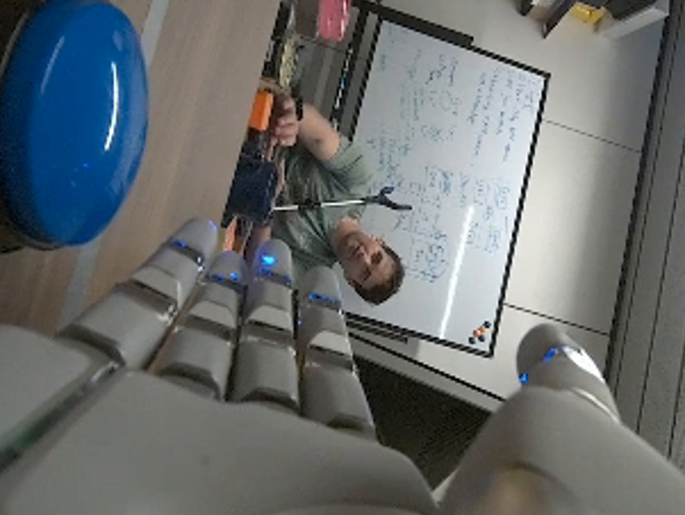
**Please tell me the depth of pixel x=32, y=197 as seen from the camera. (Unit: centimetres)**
14.2 centimetres.

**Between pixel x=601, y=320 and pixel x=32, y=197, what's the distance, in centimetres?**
246.5 centimetres.

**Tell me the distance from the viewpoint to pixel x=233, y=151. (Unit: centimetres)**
47.0 centimetres.

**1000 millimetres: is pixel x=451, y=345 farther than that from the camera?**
Yes.

